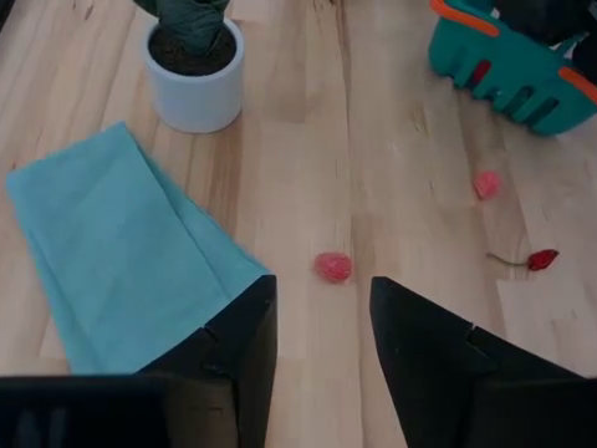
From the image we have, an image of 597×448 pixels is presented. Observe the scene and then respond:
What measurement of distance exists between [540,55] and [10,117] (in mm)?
530

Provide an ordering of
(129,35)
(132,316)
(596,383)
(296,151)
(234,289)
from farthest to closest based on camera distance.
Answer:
(129,35) > (296,151) > (234,289) > (132,316) > (596,383)

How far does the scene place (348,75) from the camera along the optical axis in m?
0.48

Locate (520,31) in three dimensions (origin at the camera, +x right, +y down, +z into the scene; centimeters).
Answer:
(21.3, -18.5, 39.1)

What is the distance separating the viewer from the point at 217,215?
0.38m

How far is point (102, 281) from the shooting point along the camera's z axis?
323mm

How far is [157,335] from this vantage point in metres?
0.31

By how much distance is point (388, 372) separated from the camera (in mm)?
93

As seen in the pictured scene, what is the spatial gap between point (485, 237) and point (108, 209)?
362 mm

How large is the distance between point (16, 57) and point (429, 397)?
526 millimetres

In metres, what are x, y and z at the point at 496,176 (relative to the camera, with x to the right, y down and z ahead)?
(0.217, -0.052, 0.445)

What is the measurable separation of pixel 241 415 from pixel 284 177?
35.1cm

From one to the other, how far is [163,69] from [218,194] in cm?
12.1

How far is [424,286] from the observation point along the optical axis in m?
0.38

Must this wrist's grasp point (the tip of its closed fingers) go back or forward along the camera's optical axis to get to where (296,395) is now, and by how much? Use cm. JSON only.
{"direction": "forward", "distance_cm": 20.9}

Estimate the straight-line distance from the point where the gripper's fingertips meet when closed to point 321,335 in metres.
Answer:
0.24

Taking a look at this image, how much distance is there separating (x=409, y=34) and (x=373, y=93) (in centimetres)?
12.6

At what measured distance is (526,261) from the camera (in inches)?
15.90

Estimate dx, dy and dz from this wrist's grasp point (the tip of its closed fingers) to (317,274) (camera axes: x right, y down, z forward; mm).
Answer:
(10, 25, 256)

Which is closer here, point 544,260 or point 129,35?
point 544,260

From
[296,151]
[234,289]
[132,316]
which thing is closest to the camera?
[132,316]

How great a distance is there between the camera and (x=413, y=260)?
1.266ft

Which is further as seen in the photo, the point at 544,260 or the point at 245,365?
the point at 544,260

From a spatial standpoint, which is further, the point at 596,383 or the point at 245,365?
the point at 245,365

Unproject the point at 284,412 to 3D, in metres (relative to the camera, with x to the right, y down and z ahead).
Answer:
(-0.011, 0.147, 0.311)

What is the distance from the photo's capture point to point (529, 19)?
36.5cm

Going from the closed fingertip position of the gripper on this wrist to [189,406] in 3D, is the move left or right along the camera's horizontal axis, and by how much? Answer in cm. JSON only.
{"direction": "left", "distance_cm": 1.8}
